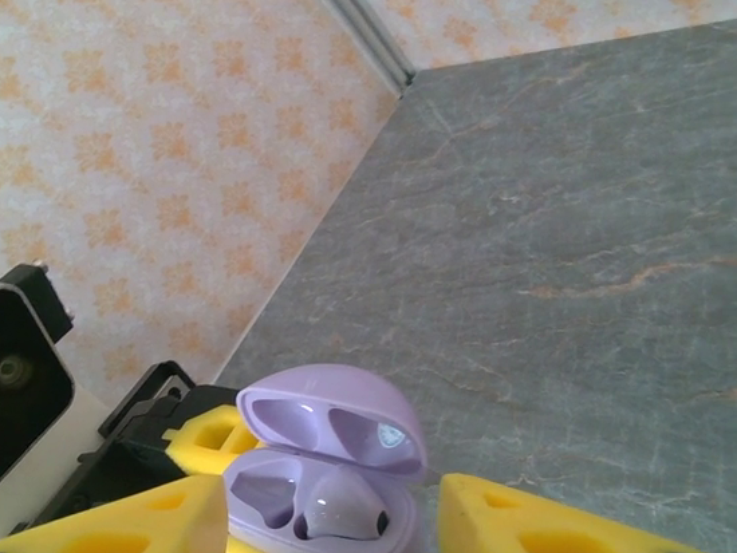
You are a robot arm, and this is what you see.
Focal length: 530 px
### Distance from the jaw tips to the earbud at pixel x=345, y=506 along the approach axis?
Around 0.7 cm.

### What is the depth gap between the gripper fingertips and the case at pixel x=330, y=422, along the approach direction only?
Around 2.1 cm.

